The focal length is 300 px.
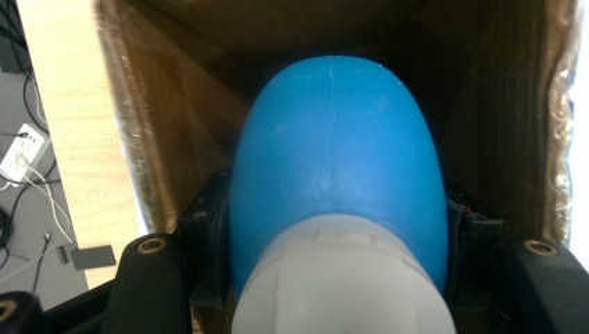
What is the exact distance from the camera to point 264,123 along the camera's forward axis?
7.5 cm

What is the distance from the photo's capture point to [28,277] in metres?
1.12

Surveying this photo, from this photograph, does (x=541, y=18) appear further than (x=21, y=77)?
No

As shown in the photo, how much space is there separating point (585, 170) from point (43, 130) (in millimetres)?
1321

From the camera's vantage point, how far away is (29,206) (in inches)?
41.96

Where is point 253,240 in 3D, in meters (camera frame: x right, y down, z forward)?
(-0.010, 0.018, 0.073)

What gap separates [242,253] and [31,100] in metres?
1.28

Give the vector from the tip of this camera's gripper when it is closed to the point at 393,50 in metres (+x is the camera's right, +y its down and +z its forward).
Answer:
(0.053, -0.081, 0.077)

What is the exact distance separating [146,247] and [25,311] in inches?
0.85

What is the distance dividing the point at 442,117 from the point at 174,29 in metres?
0.10

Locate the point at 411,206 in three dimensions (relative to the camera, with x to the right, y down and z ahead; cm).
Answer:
(2.7, 0.9, 6.9)

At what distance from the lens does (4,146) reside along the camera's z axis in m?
1.04

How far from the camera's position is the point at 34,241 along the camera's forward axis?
1.09 meters

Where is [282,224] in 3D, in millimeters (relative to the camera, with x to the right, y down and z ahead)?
(-3, 13, 69)

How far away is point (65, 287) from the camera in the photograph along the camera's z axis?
110.5cm

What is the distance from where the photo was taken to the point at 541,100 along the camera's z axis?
66 millimetres

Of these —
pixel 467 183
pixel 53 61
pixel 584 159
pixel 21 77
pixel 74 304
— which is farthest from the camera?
pixel 21 77

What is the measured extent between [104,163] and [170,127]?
9.33 inches

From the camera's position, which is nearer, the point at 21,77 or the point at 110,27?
the point at 110,27

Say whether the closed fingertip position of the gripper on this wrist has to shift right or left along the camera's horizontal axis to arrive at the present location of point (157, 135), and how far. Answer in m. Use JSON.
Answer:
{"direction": "left", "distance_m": 0.046}

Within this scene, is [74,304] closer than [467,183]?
Yes

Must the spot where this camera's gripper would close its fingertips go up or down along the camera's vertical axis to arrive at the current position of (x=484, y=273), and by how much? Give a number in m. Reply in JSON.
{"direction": "down", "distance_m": 0.018}

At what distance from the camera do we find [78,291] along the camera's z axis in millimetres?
1101

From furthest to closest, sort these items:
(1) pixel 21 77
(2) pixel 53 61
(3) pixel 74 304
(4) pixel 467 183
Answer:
(1) pixel 21 77, (2) pixel 53 61, (4) pixel 467 183, (3) pixel 74 304

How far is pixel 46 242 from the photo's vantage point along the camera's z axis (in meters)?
1.08

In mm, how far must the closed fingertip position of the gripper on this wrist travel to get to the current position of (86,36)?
268

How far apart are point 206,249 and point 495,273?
0.07 meters
